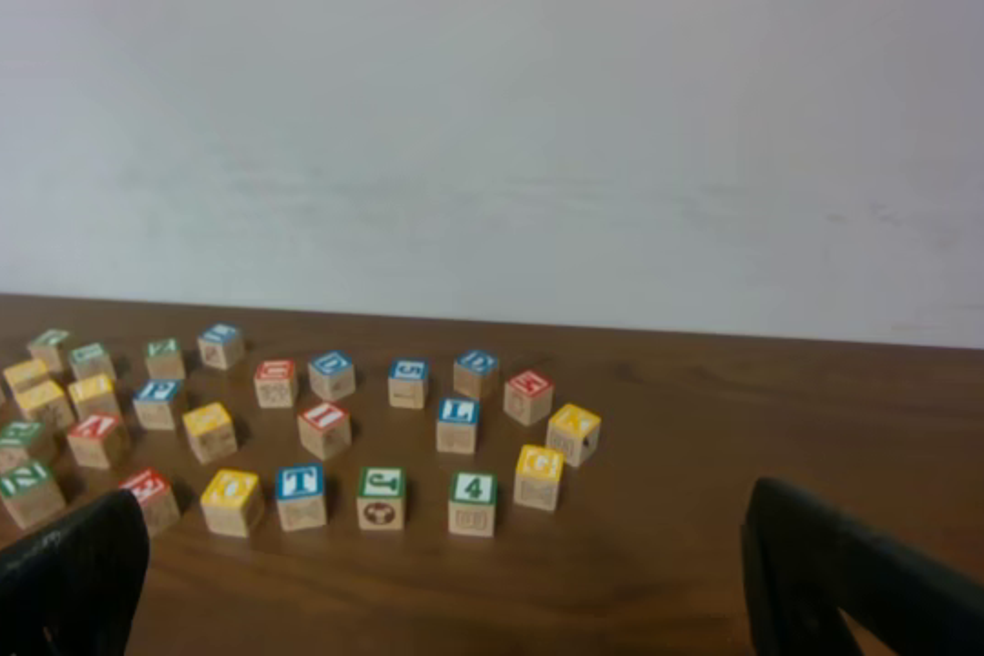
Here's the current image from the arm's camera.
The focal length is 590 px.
To keep a tool well away from the wooden block near column 323, row 421, on which side of the cube near column 574, row 425 should it wait, right or left in the image?
A) left B) right
B) right
Suppose the cube near column 574, row 425 is rotated so it points at the wooden block near column 323, row 421. Does it then point left or right in the camera's view?
A) left B) right
A) left
